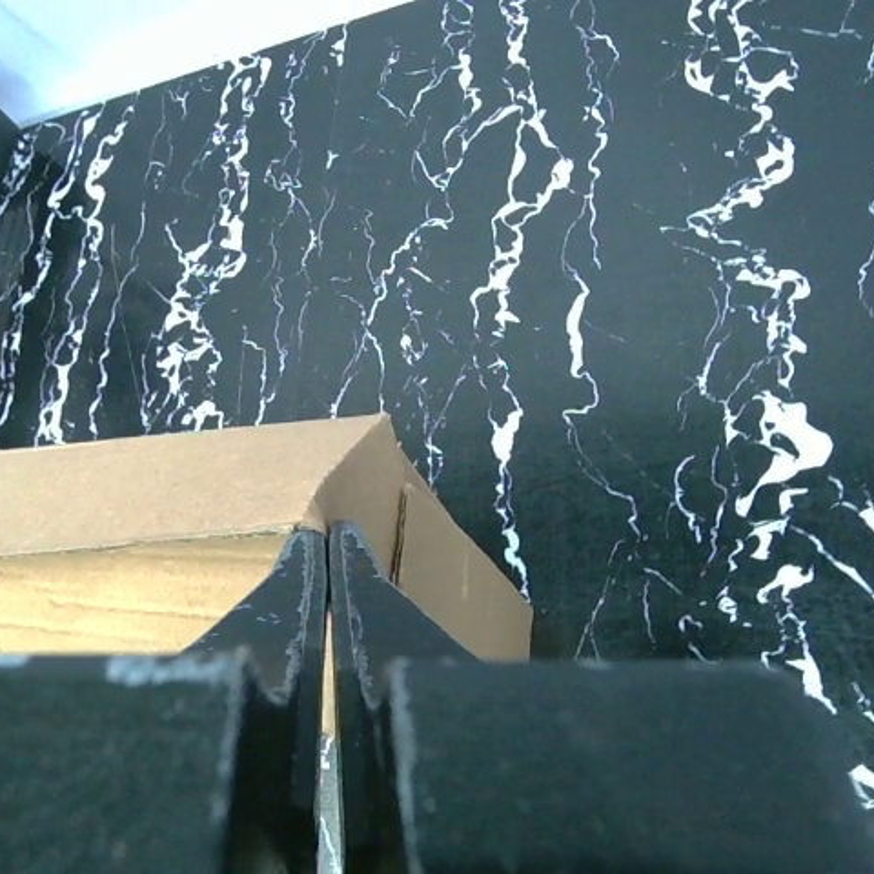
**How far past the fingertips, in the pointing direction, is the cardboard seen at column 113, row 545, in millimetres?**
11 mm

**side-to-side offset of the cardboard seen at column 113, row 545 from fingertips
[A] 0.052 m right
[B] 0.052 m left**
B

